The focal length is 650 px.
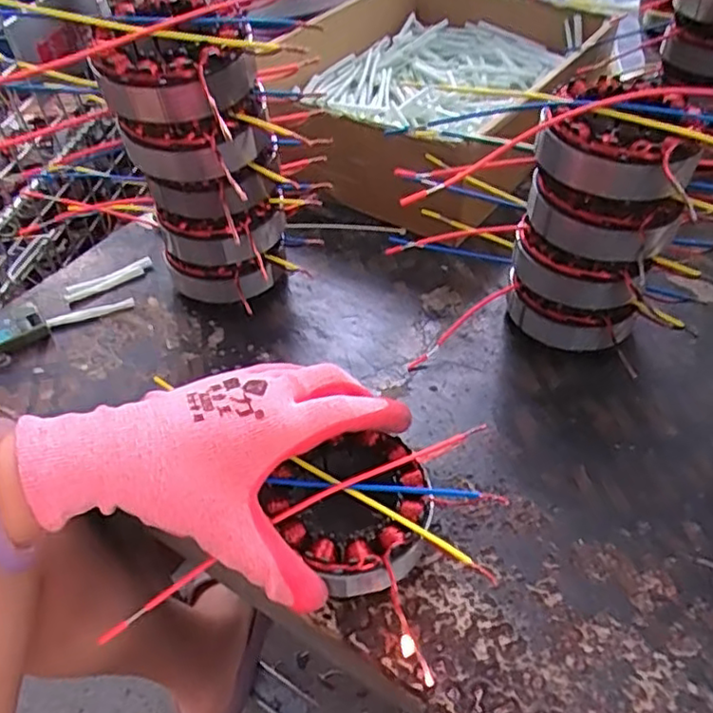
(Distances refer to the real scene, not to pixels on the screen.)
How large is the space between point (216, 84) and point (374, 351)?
0.636 feet

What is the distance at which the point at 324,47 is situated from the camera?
0.66m

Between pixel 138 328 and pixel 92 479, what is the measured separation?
0.687 feet

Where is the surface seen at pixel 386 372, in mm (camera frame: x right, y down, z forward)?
(20, 11, 431)

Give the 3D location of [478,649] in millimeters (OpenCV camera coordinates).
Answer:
(58, 140, 306)

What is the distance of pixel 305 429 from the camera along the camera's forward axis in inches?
12.08

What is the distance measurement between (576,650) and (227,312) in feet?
1.01

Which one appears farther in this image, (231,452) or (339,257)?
(339,257)

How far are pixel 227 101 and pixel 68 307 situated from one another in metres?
0.22

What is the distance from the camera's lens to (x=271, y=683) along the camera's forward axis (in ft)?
2.23

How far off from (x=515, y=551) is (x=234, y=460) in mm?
159

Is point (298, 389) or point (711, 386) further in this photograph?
point (711, 386)

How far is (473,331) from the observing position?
0.45 meters

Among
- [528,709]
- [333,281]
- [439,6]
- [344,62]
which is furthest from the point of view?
[439,6]

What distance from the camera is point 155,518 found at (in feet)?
0.94

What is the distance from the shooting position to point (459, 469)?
376 millimetres

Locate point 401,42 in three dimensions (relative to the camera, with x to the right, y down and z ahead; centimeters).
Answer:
(4.7, -33.1, 68.3)

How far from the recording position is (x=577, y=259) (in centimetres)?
38.2

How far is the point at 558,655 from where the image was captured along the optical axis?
303mm

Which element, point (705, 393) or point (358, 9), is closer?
point (705, 393)

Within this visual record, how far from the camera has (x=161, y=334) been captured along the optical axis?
463 millimetres

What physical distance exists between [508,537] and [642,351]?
0.569ft

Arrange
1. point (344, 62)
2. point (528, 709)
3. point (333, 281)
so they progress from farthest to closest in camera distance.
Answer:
point (344, 62) → point (333, 281) → point (528, 709)
